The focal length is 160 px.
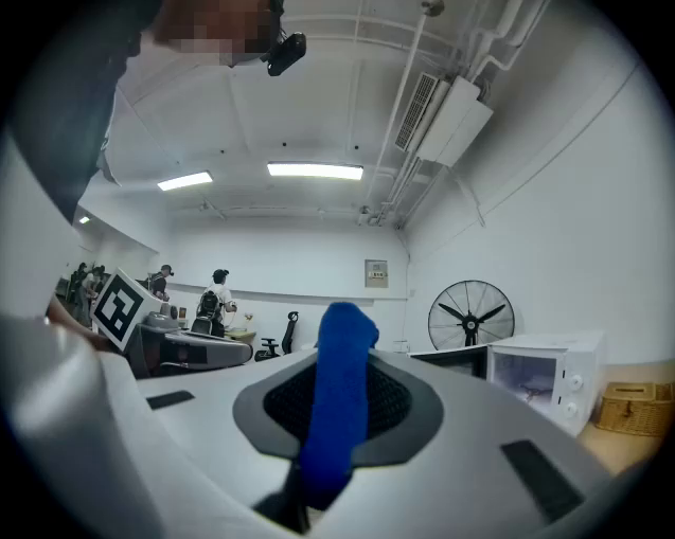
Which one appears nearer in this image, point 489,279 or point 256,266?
point 489,279

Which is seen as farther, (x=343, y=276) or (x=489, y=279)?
(x=343, y=276)

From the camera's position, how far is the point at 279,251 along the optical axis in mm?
2980

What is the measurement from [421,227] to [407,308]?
62.26 inches

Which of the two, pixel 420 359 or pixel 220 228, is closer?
pixel 420 359

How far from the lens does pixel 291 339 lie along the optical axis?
257.8 centimetres

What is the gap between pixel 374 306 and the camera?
9.494ft

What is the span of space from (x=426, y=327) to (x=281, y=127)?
3.629 m

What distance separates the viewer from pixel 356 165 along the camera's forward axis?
5.688 ft

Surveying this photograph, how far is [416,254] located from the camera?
9.094ft

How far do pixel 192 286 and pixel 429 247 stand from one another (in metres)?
4.637

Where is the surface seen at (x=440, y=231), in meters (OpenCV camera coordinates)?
(1.532, -0.571, 2.098)

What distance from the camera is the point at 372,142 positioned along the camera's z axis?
1853 millimetres

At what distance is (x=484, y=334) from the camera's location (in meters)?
1.016

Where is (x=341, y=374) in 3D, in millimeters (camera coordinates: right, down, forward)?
(2, 57, 78)

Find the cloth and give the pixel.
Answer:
(341, 395)

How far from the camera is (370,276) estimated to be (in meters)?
3.006

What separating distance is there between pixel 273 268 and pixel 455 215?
10.046 ft
